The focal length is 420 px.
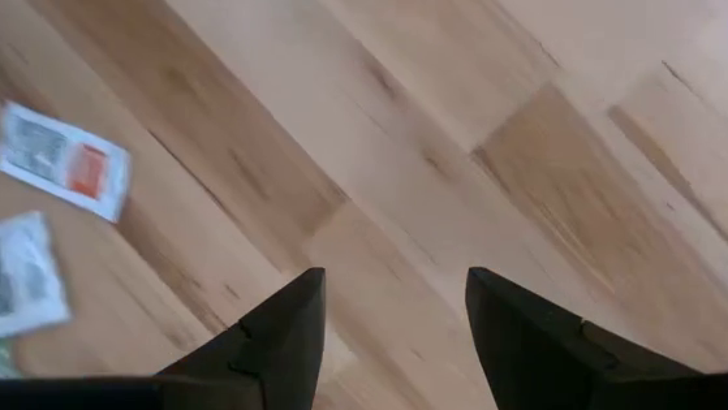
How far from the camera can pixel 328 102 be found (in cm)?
16.3

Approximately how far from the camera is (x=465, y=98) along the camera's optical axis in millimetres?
155

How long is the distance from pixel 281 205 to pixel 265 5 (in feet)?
0.254

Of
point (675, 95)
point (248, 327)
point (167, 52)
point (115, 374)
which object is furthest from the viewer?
point (115, 374)

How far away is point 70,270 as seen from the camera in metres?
0.192

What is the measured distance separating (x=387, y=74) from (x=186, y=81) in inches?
3.23

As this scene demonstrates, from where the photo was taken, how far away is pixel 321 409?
0.590 ft

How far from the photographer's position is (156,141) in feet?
0.580

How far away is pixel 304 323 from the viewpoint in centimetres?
7.9

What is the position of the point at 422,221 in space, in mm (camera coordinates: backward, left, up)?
(-163, -23, -7)

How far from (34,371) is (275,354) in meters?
0.212

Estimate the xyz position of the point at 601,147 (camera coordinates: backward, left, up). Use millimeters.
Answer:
(-149, -84, 20)

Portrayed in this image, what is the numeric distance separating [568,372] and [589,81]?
0.119m

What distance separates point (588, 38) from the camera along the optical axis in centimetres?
14.6

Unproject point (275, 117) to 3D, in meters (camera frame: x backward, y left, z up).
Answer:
(-0.167, 0.035, 0.035)

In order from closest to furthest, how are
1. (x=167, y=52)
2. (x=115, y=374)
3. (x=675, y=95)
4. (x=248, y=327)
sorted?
(x=248, y=327), (x=675, y=95), (x=167, y=52), (x=115, y=374)

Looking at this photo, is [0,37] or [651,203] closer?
[651,203]

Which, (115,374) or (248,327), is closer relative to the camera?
(248,327)

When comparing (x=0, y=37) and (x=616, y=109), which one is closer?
(x=616, y=109)

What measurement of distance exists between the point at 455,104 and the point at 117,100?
0.140 meters

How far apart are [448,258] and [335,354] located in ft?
0.206

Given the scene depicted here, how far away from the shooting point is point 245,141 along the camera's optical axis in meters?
0.170

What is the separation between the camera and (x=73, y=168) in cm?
18.4
